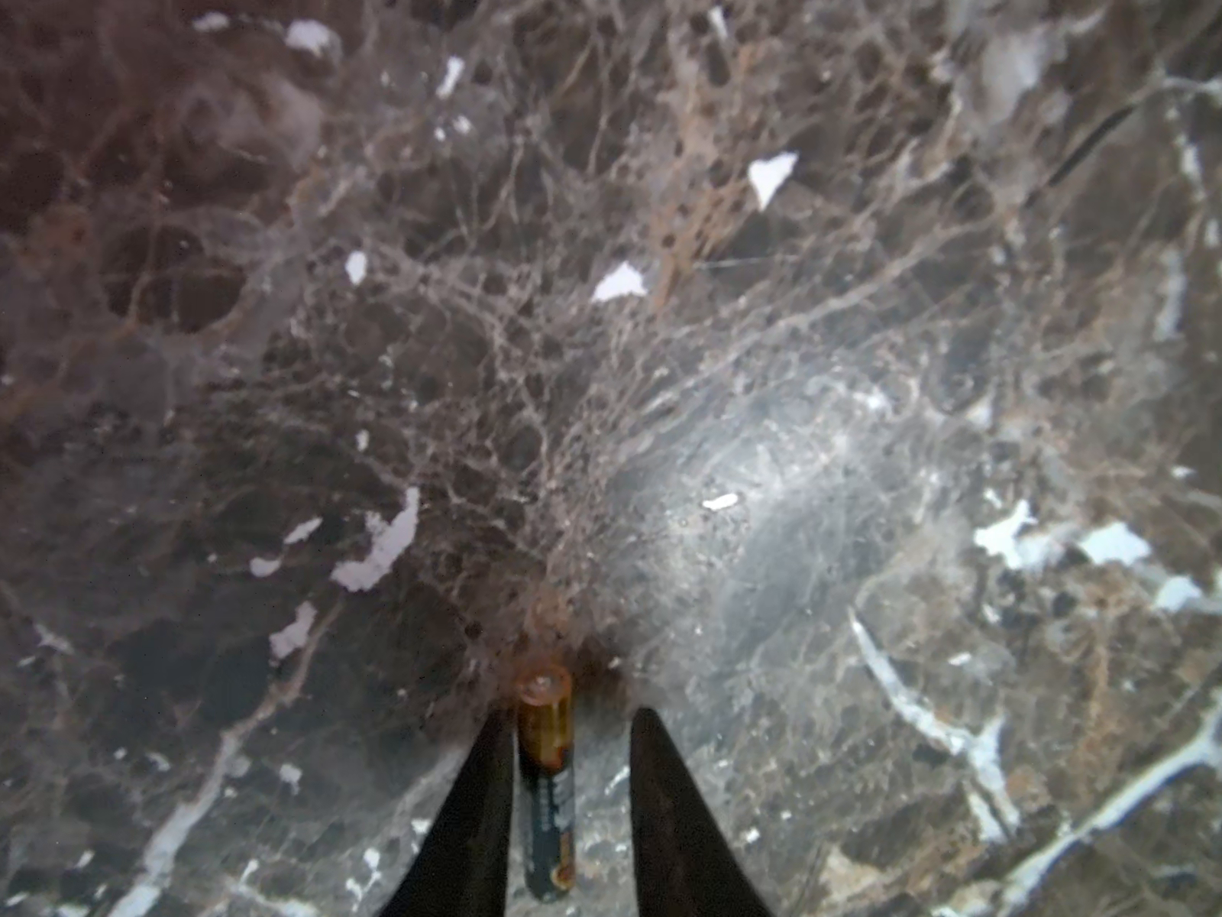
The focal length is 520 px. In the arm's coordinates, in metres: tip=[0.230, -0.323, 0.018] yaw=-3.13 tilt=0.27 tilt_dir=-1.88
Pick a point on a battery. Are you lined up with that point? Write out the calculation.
Battery: at (544, 714)
Going straight down, the gripper lands at: (561, 735)
Gap right in the picture ≈ -0.003 m
Gap up in the picture ≈ 0.004 m
Picture right, in the arm's axes = (cos(yaw), sin(yaw)) = (cos(-3.13), sin(-3.13)) = (-1.000, -0.012)
Picture up, in the arm's axes = (-sin(yaw), cos(yaw)) = (0.012, -1.000)
Move = gap right · picture right + gap up · picture up = -0.003 · (-1.000, -0.012) + 0.004 · (0.012, -1.000) = (0.003, -0.004) m
New position = tip + move = (0.230, -0.323) + (0.003, -0.004) = (0.233, -0.327) m
Length of the move = √(0.003² + (-0.004)²) = 0.005 m
Lined up (within 0.02 m)? 0.005 < 0.02, so yes
